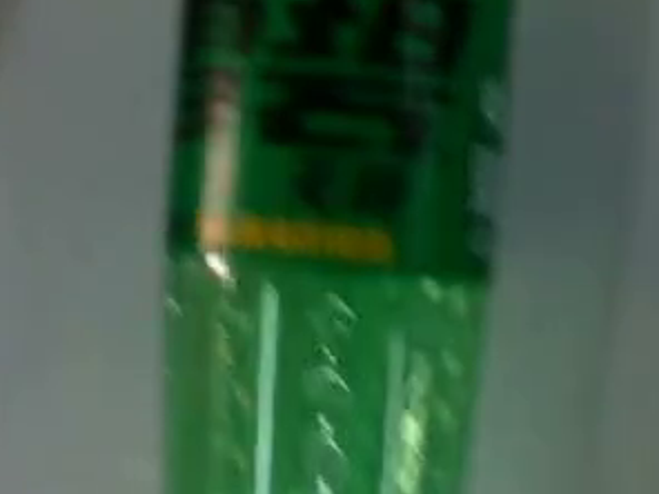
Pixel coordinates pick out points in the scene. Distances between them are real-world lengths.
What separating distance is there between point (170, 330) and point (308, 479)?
0.068 meters

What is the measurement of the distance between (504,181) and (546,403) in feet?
0.160

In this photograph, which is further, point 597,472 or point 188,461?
point 597,472

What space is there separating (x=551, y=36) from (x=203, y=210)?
0.092 m

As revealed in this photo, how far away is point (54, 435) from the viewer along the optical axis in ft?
0.984

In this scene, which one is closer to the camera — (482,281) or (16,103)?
(482,281)

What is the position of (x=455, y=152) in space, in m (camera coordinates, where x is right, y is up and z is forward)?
(0.022, 0.017, 0.243)

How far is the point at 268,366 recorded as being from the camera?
0.243 meters

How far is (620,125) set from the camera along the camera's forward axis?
292 mm

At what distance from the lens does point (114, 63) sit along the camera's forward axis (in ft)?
0.994

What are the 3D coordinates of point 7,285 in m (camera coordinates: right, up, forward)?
(-0.071, -0.009, 0.303)

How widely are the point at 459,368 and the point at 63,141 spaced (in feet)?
0.330

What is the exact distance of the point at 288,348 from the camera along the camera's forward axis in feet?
0.792

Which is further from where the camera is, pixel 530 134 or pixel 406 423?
pixel 530 134

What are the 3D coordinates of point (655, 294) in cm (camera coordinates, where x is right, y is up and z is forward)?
(6.9, -1.0, 28.9)

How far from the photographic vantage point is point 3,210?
0.996 feet

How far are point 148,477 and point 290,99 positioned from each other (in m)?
0.102

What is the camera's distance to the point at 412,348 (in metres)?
0.243

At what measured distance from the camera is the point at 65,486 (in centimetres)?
29.9

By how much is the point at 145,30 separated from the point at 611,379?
126 mm

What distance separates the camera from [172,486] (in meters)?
0.296
